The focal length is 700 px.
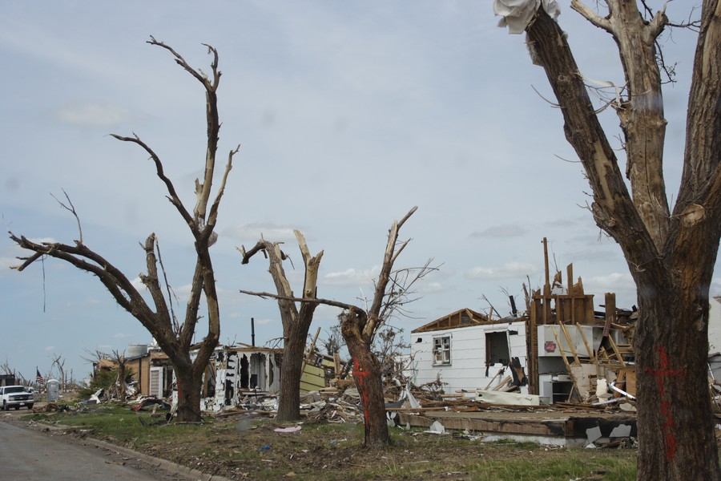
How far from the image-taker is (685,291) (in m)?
6.29

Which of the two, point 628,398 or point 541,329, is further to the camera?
point 541,329

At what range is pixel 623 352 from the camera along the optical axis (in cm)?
2441

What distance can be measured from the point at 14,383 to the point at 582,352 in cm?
5464

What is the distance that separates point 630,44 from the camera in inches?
285

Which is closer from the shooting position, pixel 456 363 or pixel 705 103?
pixel 705 103

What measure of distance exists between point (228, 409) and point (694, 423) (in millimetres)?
21877

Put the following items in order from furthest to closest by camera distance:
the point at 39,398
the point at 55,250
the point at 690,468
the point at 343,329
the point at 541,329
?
the point at 39,398 → the point at 541,329 → the point at 55,250 → the point at 343,329 → the point at 690,468

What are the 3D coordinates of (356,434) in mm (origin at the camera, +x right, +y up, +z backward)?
(-94, -4123, -14945)

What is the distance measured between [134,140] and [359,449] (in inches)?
401

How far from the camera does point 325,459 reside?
11.6 meters

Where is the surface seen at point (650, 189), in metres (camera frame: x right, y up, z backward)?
(2.83, 0.50, -6.88)

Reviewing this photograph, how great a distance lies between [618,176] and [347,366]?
2456 centimetres

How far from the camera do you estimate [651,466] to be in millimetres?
6492

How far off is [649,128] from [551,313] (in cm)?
1941

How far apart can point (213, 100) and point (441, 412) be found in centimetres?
1006

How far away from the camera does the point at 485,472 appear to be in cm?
919

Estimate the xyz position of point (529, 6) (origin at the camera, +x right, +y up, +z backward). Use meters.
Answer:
(1.49, 2.06, -6.23)

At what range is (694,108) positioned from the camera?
6.70 meters

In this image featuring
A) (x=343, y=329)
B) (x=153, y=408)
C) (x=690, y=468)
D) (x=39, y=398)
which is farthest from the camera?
(x=39, y=398)

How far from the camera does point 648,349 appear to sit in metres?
6.54

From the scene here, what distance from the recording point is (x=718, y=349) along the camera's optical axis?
2483 centimetres

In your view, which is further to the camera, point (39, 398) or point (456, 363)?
point (39, 398)
